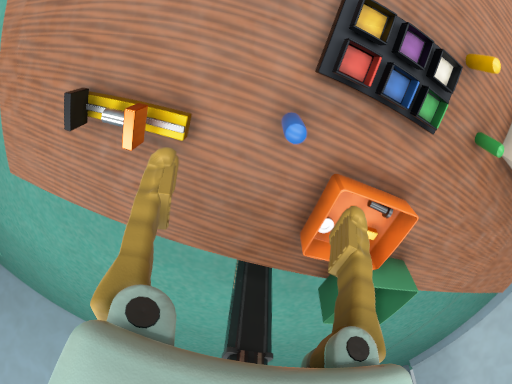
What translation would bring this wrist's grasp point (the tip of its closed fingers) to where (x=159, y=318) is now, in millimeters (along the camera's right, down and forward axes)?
(-27, 29, -87)

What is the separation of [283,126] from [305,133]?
0.100 ft

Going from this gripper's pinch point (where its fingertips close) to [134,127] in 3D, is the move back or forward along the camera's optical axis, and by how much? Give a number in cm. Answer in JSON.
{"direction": "forward", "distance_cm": 9.8}

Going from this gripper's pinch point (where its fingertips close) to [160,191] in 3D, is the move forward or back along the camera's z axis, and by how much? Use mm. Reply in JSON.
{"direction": "back", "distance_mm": 43}

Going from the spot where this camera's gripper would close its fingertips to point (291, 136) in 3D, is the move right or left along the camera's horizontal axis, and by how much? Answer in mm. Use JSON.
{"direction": "right", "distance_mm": 35}

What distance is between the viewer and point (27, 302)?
2.319 m

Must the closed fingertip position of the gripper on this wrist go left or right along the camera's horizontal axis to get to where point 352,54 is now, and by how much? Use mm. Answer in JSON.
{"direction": "right", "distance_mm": 110}

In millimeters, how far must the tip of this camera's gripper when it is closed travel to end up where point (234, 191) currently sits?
218

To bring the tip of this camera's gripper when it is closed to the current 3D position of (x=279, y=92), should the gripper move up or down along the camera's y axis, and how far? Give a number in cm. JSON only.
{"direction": "up", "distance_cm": 12.9}

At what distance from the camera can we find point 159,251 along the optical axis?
1.527 m

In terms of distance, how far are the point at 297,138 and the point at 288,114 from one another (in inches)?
2.06

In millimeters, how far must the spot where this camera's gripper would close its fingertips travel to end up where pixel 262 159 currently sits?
191

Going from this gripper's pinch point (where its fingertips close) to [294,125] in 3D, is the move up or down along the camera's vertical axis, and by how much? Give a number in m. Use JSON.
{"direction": "up", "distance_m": 0.073}

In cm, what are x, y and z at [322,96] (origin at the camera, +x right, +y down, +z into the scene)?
(8.6, -12.3, 27.0)

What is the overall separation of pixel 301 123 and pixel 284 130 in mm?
20

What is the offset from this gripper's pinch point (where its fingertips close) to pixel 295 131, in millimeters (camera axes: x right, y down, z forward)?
(39, -66, 97)

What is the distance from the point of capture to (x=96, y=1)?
0.634ft

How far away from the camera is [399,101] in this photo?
0.241 meters

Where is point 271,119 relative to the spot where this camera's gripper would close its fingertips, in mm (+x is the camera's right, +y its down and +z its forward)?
(17, -98, 155)

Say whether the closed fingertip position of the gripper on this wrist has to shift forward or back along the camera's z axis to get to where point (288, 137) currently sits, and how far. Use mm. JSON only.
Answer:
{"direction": "forward", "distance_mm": 104}
